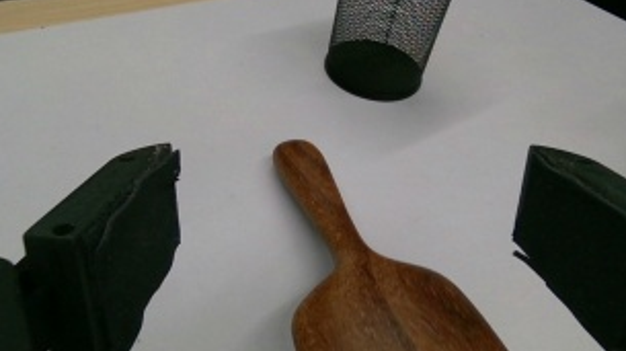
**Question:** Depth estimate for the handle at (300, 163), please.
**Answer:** 261 mm.

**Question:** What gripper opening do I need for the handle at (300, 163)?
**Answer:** 22 mm.

